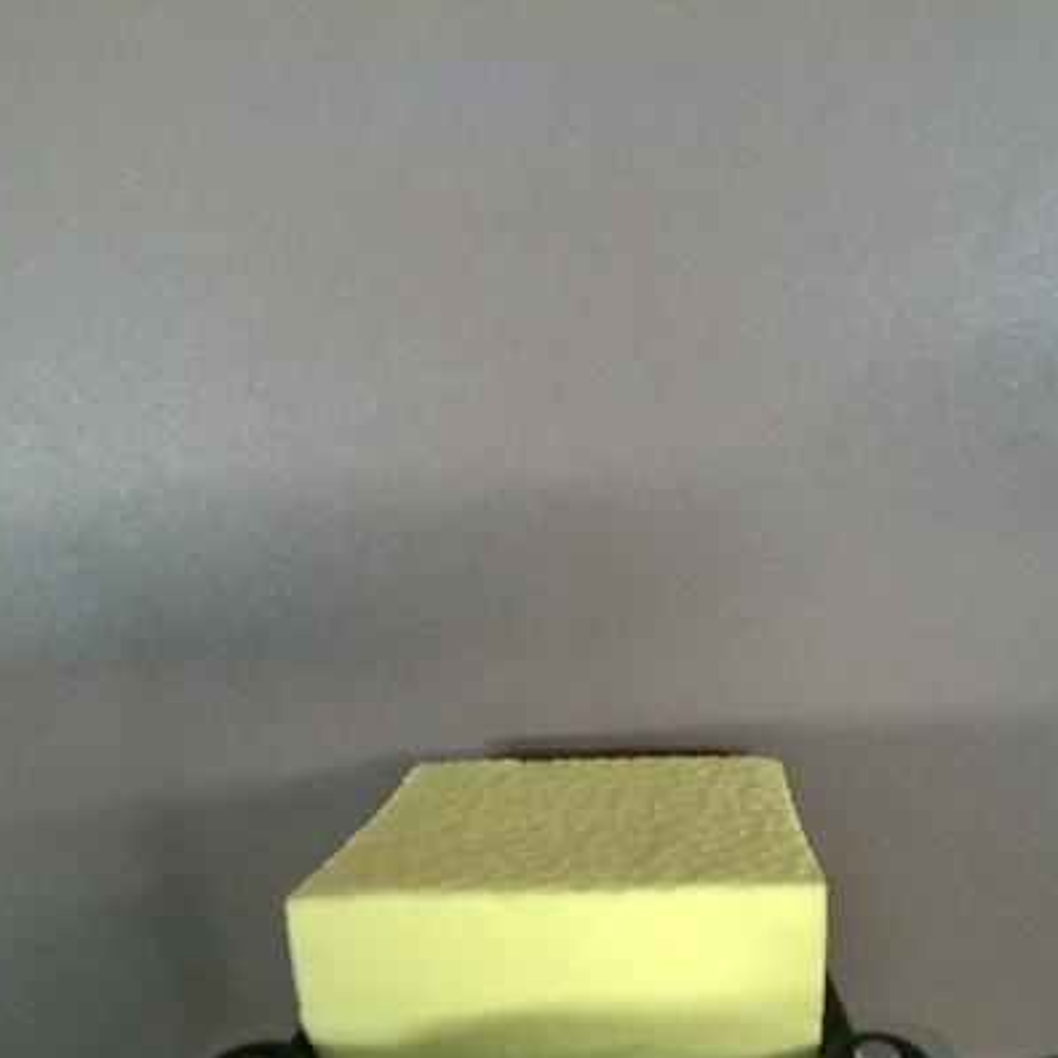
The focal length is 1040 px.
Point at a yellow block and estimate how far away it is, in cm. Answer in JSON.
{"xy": [562, 960], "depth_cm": 10.8}
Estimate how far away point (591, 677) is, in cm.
18.3
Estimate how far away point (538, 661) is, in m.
0.183
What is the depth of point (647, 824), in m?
0.131
